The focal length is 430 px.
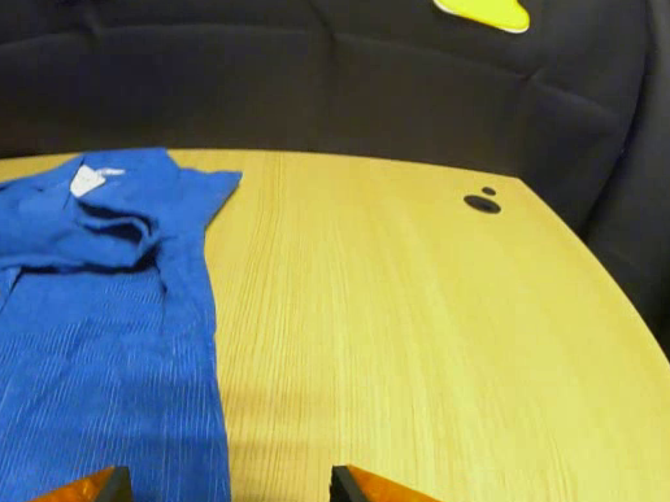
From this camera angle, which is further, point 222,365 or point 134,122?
point 134,122

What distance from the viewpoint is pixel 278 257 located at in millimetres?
415

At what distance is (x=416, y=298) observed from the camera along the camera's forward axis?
383mm

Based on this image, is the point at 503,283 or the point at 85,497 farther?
the point at 503,283

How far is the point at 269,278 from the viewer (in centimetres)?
38.3

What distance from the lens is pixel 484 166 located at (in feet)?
2.259

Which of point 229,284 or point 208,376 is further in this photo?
point 229,284

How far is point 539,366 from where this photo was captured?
32.2 cm

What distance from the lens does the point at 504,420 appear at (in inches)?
10.61

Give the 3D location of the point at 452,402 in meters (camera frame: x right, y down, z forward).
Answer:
(0.093, 0.119, 0.280)

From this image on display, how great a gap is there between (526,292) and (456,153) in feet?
1.126

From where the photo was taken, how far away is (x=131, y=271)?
357 mm

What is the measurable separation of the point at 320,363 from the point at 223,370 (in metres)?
0.071

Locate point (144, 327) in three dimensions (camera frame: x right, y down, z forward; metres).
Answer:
(-0.146, 0.067, 0.292)

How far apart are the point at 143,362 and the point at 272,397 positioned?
0.316ft

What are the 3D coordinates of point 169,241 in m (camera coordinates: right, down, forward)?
(-0.161, -0.012, 0.387)

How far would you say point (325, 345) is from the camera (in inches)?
12.43

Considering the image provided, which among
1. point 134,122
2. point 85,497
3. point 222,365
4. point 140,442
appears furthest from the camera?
point 134,122

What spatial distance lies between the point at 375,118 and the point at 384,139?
0.044 m

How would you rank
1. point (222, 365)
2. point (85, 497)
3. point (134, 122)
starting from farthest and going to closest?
point (134, 122) → point (222, 365) → point (85, 497)

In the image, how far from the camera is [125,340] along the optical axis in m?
0.277

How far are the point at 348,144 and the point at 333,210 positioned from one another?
202mm

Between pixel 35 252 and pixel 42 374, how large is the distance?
182 mm
